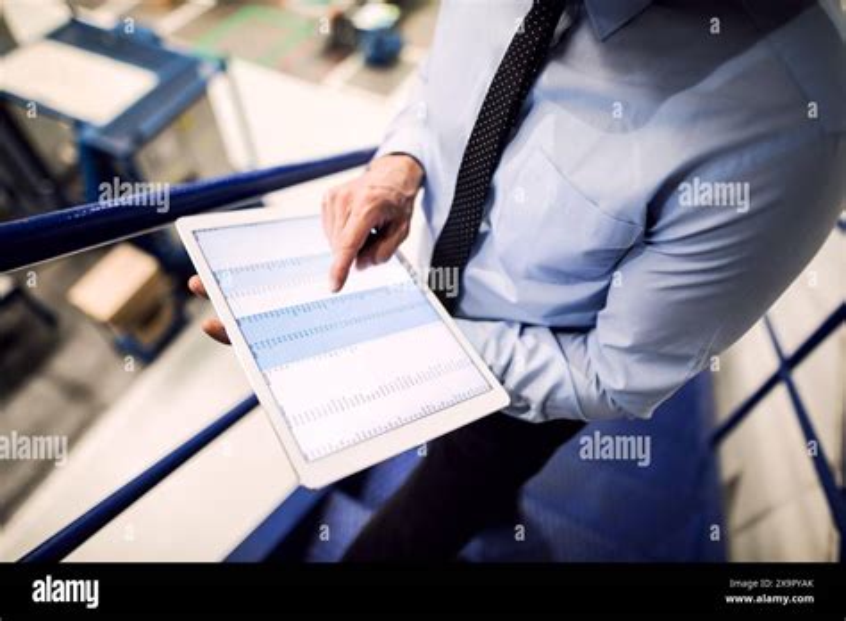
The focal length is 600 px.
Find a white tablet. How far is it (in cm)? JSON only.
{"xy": [334, 345], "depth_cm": 57.7}
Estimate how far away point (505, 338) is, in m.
0.664
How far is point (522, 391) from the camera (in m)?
0.654
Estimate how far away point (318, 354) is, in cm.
56.4
